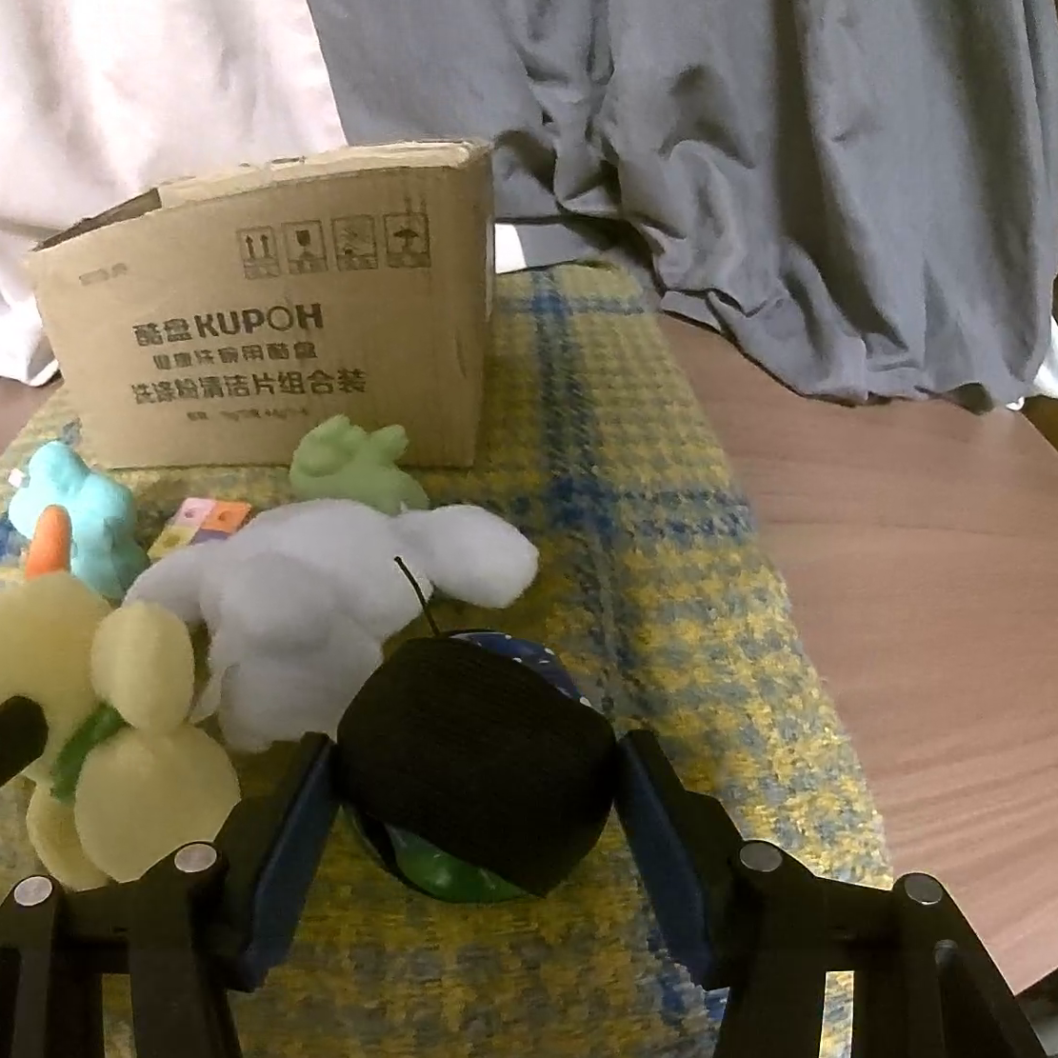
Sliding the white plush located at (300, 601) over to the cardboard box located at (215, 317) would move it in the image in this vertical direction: up.
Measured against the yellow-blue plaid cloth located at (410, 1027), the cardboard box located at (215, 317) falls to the left in the image.
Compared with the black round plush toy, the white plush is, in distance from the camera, farther.
